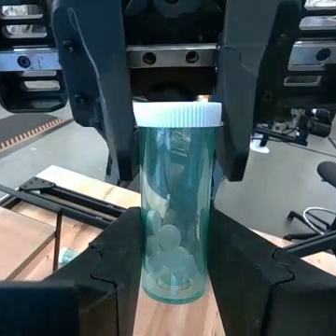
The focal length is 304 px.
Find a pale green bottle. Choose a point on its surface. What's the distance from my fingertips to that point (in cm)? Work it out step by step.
Where the fingertips would meet: at (178, 223), depth ≈ 11.0 cm
Pale green bottle: at (175, 202), depth ≈ 9.5 cm
Forward = object depth - fingertip depth = 9.5 - 11.0 = -1.5 cm
Right of the fingertips ≈ -0.2 cm
Down from the fingertips ≈ -0.9 cm
Total distance = √(forward² + right² + down²) = √((-1.5)² + (-0.2)² + (-0.9)²) = 1.8 cm
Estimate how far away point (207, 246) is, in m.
0.098
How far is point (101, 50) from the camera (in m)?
0.102
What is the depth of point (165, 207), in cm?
9.6
